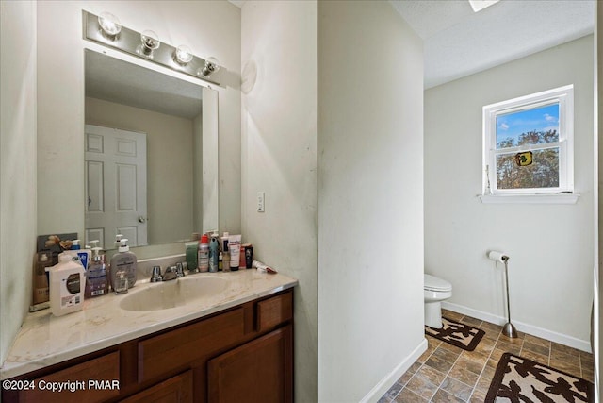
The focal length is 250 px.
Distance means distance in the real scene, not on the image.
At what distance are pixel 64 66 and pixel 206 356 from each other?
137cm

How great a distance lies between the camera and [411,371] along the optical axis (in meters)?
1.74

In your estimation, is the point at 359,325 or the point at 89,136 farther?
the point at 359,325

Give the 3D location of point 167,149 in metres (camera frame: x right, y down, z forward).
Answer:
(-0.76, -0.29, 1.39)

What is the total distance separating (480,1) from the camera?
1.59 metres

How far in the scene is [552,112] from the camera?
6.92 feet

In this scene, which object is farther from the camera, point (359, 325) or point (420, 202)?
point (420, 202)

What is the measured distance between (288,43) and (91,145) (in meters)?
1.09

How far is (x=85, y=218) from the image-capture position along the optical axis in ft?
3.67

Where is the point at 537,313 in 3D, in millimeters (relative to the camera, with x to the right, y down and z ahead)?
(2065, 981, 2148)

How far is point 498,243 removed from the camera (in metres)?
2.34

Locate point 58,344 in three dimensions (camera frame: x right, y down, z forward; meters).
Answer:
(-0.69, 0.41, 0.70)

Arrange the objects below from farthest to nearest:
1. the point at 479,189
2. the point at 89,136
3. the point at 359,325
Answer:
the point at 479,189 > the point at 359,325 > the point at 89,136

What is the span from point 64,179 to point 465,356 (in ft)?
8.99

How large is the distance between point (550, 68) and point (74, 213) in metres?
3.44

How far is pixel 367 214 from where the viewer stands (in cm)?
146

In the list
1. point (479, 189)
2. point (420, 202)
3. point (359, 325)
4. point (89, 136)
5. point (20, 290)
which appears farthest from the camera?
point (479, 189)

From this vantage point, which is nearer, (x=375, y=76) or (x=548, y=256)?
(x=375, y=76)

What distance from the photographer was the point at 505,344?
2039 mm

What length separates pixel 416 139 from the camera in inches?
74.7

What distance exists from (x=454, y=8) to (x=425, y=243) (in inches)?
86.2

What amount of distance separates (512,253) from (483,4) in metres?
2.03

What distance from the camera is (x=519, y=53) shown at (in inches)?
83.9
